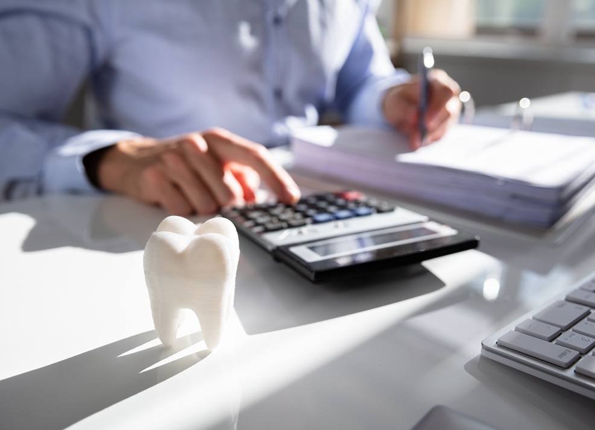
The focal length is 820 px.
Does the calculator at pixel 346,233 appear closer to the camera than the keyboard key at pixel 539,348 in this picture? (yes/no)
no
Find the depth of the writing pen in hand at pixel 424,90. (in cm) No need to be exact. Don't use digits.
seventy-seven centimetres
Looking at this photo, what's the depth of the white tooth model at pixel 192,275? (in cm) No need to be exact. Don't use digits.
forty centimetres
Can you tell how far the spot at pixel 219,171 is from the camera? (in cm) No need to be exact. Don't use digits.
sixty-four centimetres
From the camera, how far is the spot at pixel 301,80? (in cm) No need to be exact. Don't use digits.
one hundred five centimetres
